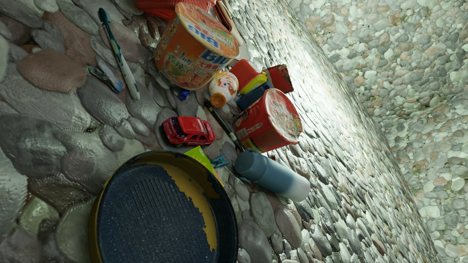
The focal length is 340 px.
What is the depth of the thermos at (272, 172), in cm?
74.0
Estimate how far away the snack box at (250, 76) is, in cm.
91.3
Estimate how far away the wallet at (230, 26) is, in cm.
88.7
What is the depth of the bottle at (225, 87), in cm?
75.3
